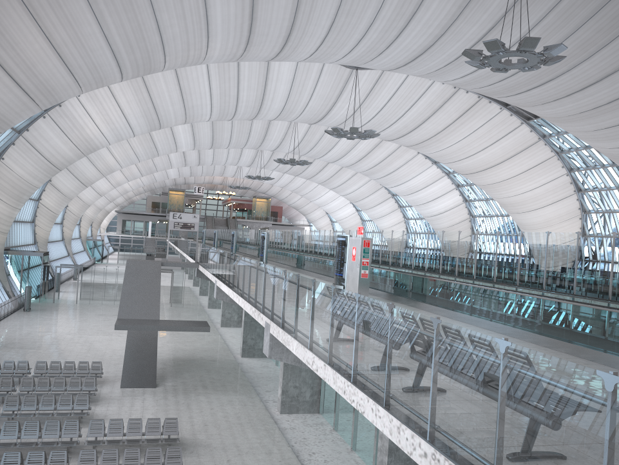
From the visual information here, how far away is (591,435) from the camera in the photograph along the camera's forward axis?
3.10m

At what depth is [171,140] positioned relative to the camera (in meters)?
60.6

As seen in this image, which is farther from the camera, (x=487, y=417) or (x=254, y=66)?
(x=254, y=66)

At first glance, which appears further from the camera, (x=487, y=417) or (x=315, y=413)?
(x=315, y=413)

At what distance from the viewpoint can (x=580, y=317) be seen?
31.7 feet

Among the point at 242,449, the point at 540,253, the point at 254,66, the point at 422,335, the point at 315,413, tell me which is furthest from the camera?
the point at 254,66

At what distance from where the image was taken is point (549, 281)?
12763 millimetres

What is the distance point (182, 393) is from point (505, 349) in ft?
70.1

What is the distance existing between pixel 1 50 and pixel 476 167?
40207 mm

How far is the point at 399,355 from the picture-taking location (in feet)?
18.1

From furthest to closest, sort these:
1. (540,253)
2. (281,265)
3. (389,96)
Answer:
(389,96), (281,265), (540,253)

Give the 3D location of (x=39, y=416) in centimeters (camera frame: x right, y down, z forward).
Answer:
(-865, 589, 1832)

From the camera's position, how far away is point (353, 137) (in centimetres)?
4144

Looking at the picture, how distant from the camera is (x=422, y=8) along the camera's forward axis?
26681 mm

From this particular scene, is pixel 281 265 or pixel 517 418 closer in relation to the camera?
pixel 517 418

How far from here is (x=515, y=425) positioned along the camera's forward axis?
147 inches

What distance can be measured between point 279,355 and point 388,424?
6.02 m

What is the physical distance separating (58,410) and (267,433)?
714 centimetres

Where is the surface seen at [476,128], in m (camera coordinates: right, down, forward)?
(13.83, -8.59, 47.34)

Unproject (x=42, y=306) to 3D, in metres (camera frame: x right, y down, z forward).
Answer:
(-20.78, 5.76, 44.49)

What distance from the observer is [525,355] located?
12.1ft

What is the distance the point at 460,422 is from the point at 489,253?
37.2ft

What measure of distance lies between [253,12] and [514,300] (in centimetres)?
1912
